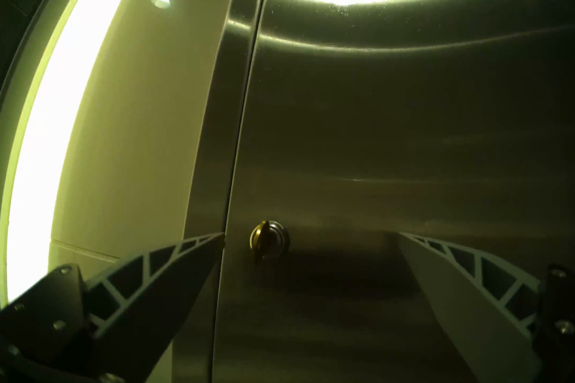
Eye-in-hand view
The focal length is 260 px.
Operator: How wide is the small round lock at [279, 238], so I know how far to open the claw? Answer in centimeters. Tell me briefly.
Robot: 2.2 cm
